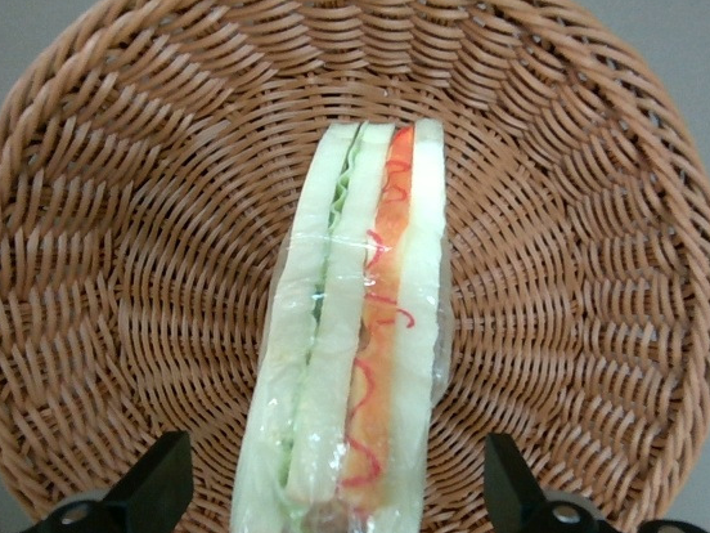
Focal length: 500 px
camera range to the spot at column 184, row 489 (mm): 144
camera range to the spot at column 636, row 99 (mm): 166
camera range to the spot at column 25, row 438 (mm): 207
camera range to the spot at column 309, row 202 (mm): 167
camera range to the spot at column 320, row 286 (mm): 149
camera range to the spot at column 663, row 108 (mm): 166
